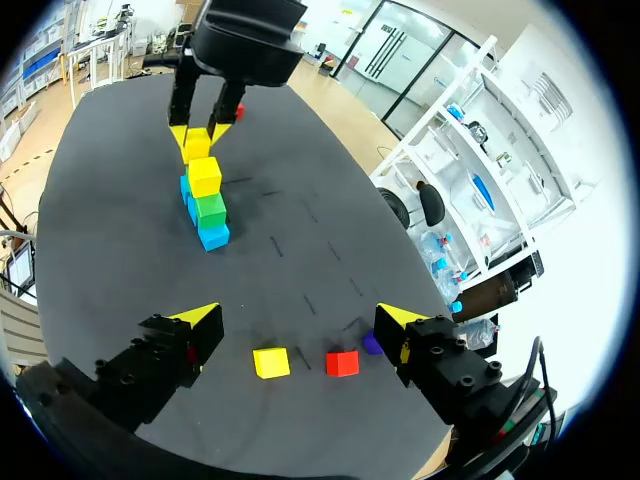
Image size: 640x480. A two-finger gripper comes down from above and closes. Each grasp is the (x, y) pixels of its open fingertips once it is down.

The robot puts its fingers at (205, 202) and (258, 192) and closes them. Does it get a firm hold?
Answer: No

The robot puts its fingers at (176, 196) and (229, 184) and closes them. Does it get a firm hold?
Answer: Yes

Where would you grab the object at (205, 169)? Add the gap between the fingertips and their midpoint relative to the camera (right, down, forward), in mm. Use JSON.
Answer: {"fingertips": [[180, 195], [224, 182]], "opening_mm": 56, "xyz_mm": [-116, -50, 214]}

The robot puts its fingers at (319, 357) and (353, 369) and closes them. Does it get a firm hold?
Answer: Yes

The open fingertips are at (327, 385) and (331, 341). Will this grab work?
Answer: Yes

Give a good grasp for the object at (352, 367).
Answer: [[333, 340], [340, 384]]

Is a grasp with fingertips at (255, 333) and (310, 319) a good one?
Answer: No

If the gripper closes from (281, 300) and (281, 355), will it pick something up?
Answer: No

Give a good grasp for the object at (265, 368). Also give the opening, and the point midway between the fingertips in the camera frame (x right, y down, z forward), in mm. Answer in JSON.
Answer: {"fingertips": [[245, 364], [289, 358]], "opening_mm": 51, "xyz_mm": [-43, 142, 201]}

